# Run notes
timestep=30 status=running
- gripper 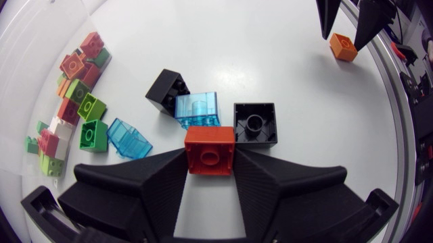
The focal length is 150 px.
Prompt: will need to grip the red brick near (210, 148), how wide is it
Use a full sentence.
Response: The true width of the red brick near (210, 148) is 31 millimeters.

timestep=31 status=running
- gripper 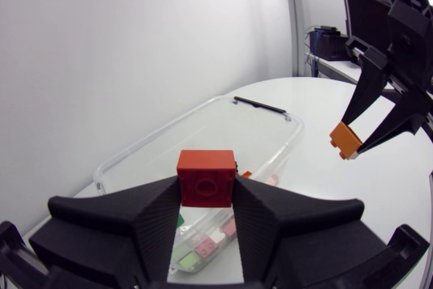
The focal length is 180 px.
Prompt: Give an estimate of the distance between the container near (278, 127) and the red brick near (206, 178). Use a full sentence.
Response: The red brick near (206, 178) lies at a distance from the container near (278, 127) of about 221 millimeters.

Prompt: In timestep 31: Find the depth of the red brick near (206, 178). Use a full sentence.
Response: The depth of the red brick near (206, 178) is 93 millimeters.

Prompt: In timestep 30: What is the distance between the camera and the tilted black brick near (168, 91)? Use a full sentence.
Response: The tilted black brick near (168, 91) is at a depth of 121 millimeters.

